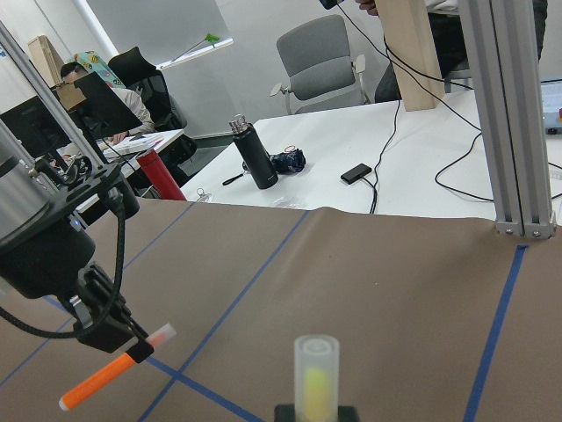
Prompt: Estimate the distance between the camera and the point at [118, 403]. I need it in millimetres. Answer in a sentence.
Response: I'd say 626mm.

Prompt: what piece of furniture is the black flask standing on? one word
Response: table

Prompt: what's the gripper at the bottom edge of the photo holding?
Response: a clear-topped tube with yellow inside

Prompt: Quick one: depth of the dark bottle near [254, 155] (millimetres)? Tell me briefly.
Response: Roughly 1174mm from the viewpoint.

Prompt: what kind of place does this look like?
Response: it looks like an office or lab with desks, chairs and robot equipment.

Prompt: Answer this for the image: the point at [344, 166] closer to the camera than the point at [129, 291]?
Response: nope

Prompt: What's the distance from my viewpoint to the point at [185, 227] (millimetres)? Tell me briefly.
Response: 1010mm from the camera.

